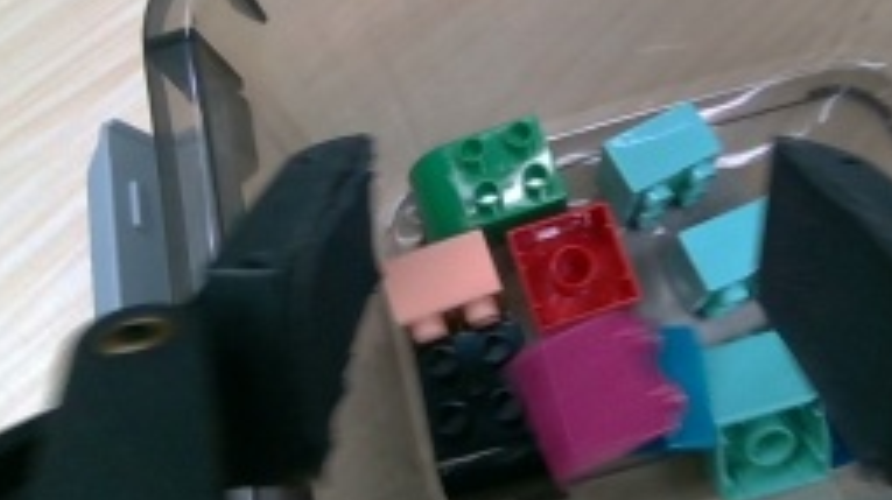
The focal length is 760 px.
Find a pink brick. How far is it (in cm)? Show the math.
Location: (442, 277)
Edge pixels: (391, 303), (495, 273)
Span in the image = √((495 - 391)² + (303 - 273)²) = 108 px
Real span ≈ 3.1 cm
Depth = focal length × real span / span in the image = 760 × 3.1 / 108 = 21.8 cm
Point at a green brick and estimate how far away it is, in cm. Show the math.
Location: (494, 166)
Edge pixels: (418, 207), (554, 162)
Span in the image = √((554 - 418)² + (207 - 162)²) = 143 px
Real span ≈ 4.6 cm
Depth = focal length × real span / span in the image = 760 × 4.6 / 143 = 24.4 cm
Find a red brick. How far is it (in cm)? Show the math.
Location: (568, 263)
Edge pixels: (519, 281), (622, 250)
Span in the image = √((622 - 519)² + (281 - 250)²) = 108 px
Real span ≈ 3.2 cm
Depth = focal length × real span / span in the image = 760 × 3.2 / 108 = 22.5 cm
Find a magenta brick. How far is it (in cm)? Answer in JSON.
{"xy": [596, 389], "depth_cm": 20.1}
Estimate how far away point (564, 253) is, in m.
0.227
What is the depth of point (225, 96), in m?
0.152
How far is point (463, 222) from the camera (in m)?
0.236
